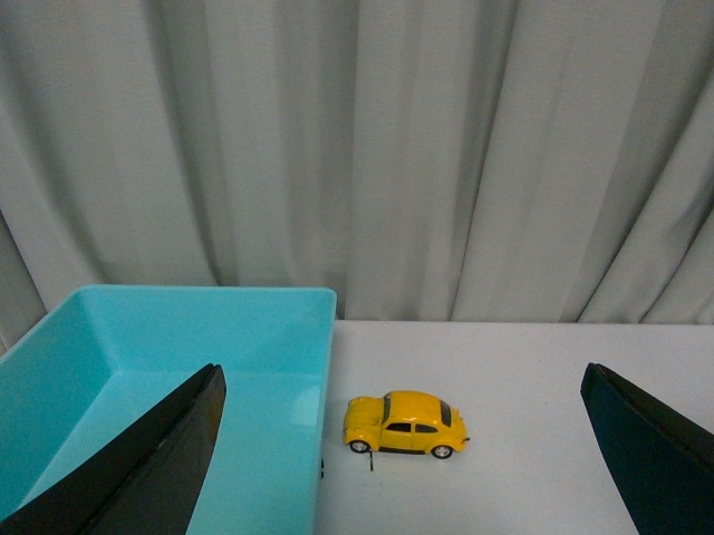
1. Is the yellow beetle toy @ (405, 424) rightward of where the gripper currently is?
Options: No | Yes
Yes
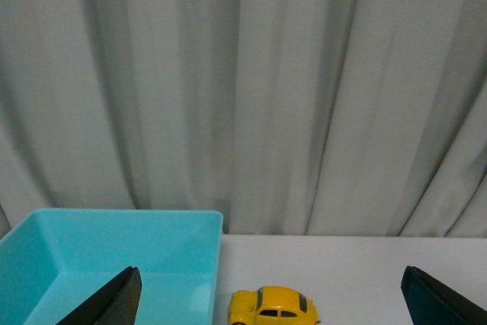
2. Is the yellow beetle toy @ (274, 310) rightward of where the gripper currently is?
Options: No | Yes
Yes
